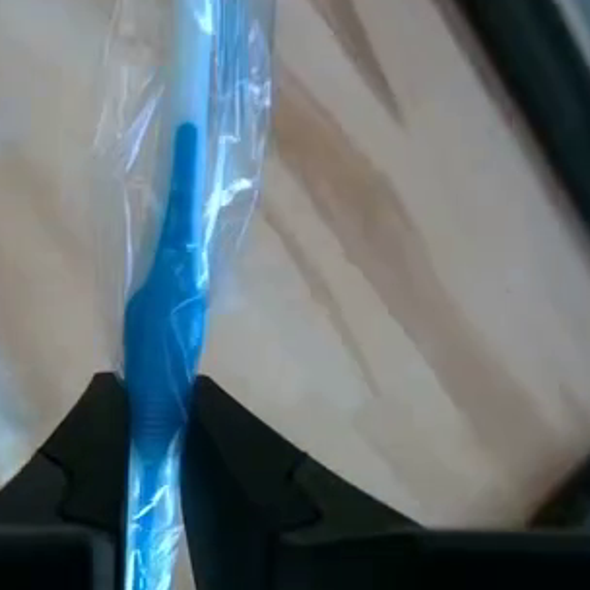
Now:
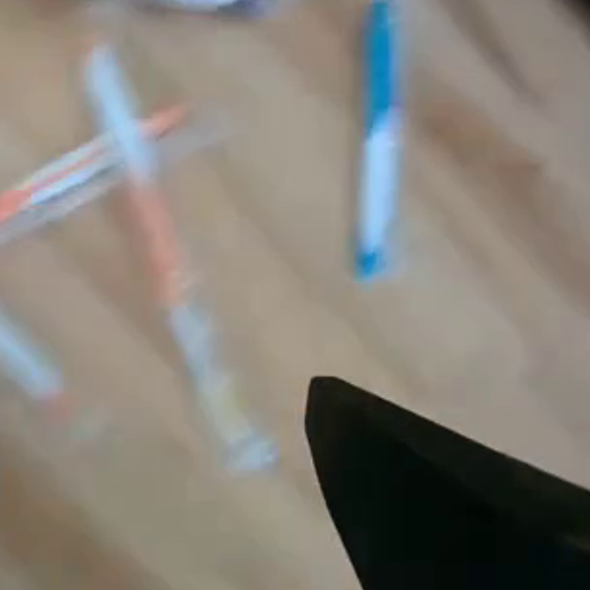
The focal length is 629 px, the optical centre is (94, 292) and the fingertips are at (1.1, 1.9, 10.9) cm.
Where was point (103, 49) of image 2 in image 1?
out of view
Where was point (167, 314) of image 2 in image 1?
out of view
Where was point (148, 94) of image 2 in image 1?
out of view
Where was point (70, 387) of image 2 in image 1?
out of view
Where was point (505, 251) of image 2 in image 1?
[350, 284]
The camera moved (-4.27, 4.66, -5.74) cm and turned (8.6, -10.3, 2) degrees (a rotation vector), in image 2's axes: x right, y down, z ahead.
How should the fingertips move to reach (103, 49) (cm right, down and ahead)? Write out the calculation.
Same point in image 1: out of view, so can't triangulate
Estimated depth ≈ 26.8 cm
Right of the camera = (x - centre x) · depth / focal length = (103 - 94) · 26.8 / 629 = 0.4 cm
Down from the camera = (y - centre y) · depth / focal length = (49 - 292) · 26.8 / 629 = -10.4 cm
Offset = (right, down, depth) - fingertips = (0.4, -10.4, 26.8) - (1.1, 1.9, 10.9) = (-0.7, -12.3, 15.9) cm
Between the fingers? no
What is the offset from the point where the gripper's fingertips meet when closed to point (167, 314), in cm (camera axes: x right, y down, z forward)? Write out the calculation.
Same point in image 1: out of view, so can't triangulate
Estimated depth ≈ 27.3 cm
Right of the camera = (x - centre x) · depth / focal length = (167 - 94) · 27.3 / 629 = 3.2 cm
Down from the camera = (y - centre y) · depth / focal length = (314 - 292) · 27.3 / 629 = 1.0 cm
Offset = (right, down, depth) - fingertips = (3.2, 1.0, 27.3) - (1.1, 1.9, 10.9) = (2.1, -0.9, 16.4) cm
Between the fingers? no
